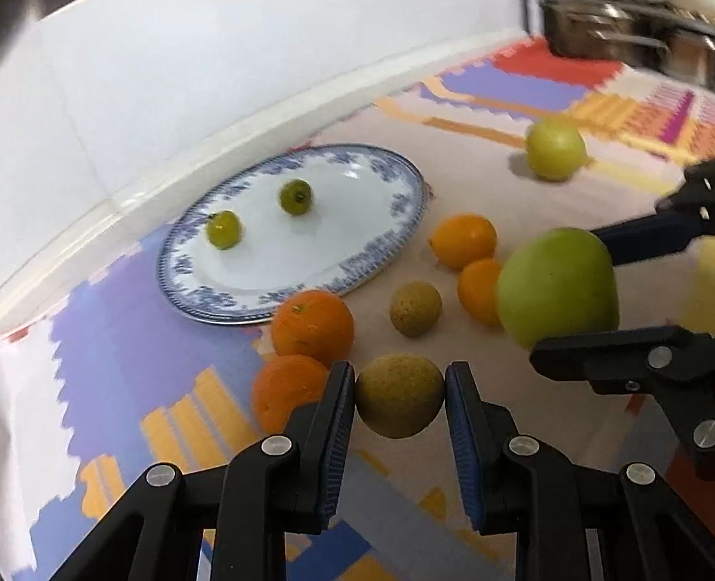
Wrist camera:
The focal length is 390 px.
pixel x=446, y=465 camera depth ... 14.9 cm
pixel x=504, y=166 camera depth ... 30.2 cm
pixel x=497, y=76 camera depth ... 47.8 cm
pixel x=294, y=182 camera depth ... 29.7 cm
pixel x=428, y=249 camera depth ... 24.6 cm
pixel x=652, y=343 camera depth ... 8.4 cm
